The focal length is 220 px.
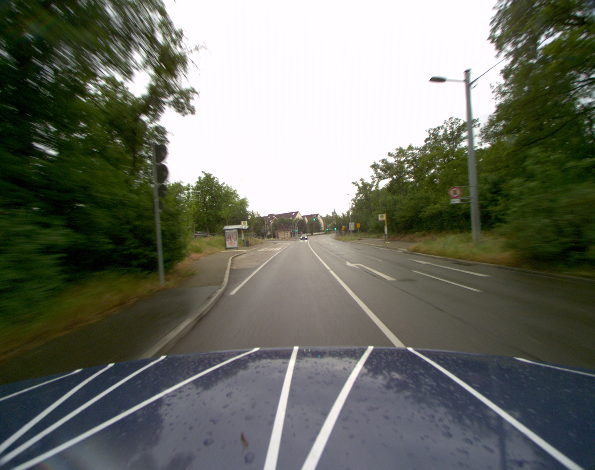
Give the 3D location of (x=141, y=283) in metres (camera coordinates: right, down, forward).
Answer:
(-5.14, 1.59, 7.23)

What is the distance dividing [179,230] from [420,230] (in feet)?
89.2

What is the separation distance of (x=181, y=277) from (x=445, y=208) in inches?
896

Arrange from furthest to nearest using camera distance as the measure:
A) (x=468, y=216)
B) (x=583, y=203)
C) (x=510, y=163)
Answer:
(x=468, y=216), (x=510, y=163), (x=583, y=203)

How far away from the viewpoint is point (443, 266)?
9.81m

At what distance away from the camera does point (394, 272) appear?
8.89 meters

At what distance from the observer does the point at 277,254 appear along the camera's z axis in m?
18.8

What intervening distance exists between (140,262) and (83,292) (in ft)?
6.60

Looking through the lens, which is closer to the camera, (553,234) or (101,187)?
(101,187)

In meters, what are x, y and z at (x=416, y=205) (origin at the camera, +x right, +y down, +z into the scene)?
(14.07, -3.49, 26.23)

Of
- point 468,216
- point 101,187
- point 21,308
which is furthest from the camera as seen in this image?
point 468,216

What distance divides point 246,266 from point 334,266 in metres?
4.83

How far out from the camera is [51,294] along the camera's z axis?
4532 millimetres

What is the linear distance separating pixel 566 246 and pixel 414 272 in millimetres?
4000

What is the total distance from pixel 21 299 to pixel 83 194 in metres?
2.13

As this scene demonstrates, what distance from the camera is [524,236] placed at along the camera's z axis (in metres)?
7.30

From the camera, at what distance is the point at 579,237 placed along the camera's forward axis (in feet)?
22.7

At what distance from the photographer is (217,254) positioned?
20209 millimetres

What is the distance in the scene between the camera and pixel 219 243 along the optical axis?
26.6 metres

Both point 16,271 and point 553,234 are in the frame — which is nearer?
point 16,271

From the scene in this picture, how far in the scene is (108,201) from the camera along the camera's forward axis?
232 inches

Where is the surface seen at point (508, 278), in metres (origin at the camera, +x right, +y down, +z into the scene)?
(7.41, 1.52, 7.82)

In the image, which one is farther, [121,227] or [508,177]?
[508,177]
